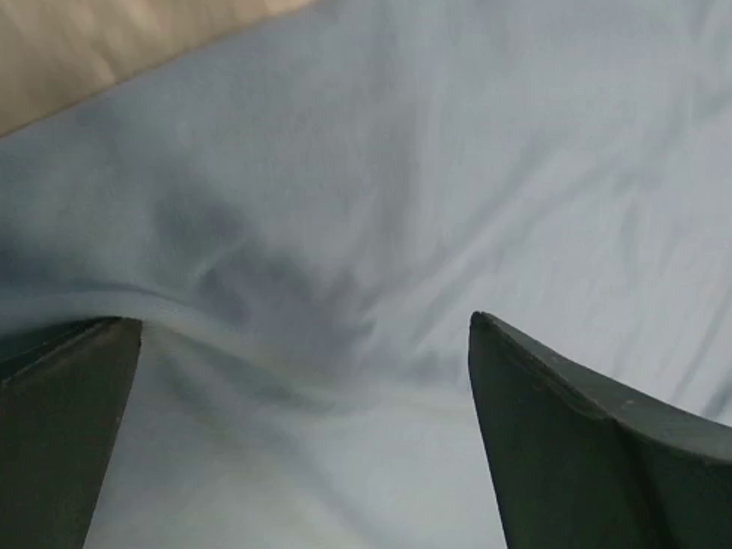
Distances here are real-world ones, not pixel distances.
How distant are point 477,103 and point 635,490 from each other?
0.157 metres

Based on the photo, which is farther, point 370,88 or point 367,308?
point 367,308

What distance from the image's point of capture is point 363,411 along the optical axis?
8.99 inches

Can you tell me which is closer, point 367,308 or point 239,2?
point 239,2

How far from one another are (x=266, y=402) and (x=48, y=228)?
93 millimetres

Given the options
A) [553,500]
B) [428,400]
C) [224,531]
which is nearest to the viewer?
[553,500]

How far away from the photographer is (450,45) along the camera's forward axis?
18.5cm

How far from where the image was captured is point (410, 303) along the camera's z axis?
0.728 ft

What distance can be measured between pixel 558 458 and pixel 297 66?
0.371ft

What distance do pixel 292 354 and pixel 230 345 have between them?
0.083ft

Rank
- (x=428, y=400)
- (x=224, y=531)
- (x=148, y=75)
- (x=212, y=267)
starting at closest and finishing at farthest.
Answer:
1. (x=148, y=75)
2. (x=212, y=267)
3. (x=224, y=531)
4. (x=428, y=400)

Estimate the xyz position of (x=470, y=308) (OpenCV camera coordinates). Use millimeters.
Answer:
(43, 14, 249)

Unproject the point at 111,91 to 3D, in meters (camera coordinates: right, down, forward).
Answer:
(-0.057, -0.041, 0.124)

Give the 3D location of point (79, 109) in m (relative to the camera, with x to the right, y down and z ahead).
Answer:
(-0.063, -0.036, 0.121)

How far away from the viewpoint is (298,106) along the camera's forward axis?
15.8 cm

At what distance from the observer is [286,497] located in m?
0.219

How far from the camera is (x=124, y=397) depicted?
141 mm

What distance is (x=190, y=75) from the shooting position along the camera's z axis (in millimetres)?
134

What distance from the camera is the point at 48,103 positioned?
117mm

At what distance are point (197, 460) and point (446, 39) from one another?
0.506 feet

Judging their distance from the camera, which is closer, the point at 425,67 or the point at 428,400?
the point at 425,67

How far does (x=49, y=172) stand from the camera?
12.2cm

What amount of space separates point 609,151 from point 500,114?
0.087 meters
